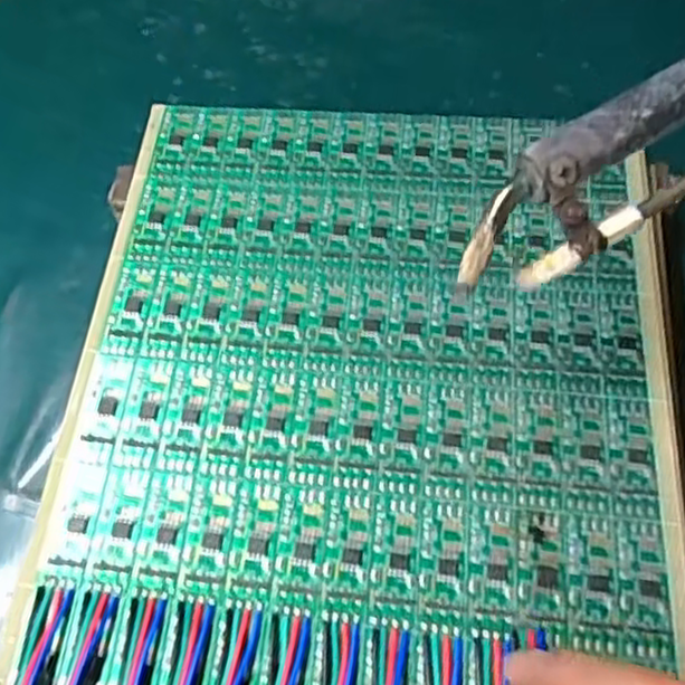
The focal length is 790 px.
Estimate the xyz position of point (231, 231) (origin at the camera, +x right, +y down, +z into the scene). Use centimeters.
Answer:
(-3.5, -3.5, 24.9)

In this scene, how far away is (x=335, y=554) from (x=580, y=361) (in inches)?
3.39

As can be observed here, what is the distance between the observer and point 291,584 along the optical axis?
20.5 centimetres

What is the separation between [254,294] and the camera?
23.9 centimetres

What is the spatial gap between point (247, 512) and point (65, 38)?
259 millimetres

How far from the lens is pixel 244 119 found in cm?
26.9

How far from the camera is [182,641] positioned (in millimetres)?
200

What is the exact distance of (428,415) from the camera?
222 mm

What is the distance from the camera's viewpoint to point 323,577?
20.5cm

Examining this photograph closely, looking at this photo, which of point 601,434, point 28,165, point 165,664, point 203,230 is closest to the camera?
point 165,664

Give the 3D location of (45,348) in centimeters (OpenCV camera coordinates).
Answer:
(-10.7, 0.2, 28.2)

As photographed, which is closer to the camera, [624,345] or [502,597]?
[502,597]

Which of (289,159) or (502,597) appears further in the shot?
(289,159)

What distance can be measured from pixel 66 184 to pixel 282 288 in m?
0.134

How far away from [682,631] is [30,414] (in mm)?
205

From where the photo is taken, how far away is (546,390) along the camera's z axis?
224 mm

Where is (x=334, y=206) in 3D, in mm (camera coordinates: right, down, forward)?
(-3, -44, 253)

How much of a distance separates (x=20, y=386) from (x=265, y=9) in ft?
0.690

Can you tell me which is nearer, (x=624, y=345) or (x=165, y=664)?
(x=165, y=664)

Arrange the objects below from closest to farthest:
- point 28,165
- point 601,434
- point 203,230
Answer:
point 601,434, point 203,230, point 28,165

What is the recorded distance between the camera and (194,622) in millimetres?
201

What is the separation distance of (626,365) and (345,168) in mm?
106

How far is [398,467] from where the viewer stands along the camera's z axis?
0.216 meters
